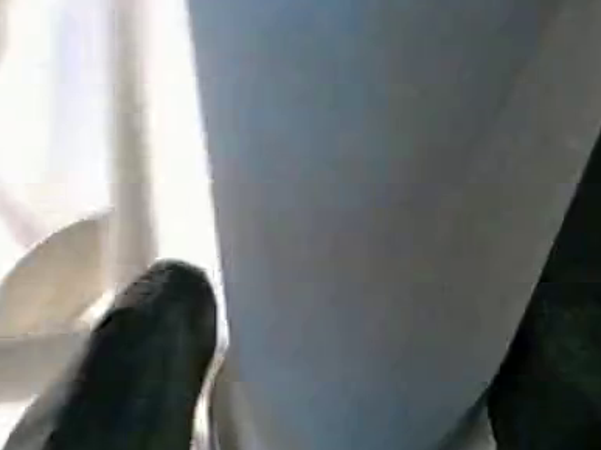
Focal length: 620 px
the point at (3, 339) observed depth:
19.2cm
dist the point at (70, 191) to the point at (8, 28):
14.6cm
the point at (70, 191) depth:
23.8cm
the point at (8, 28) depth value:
32.7cm
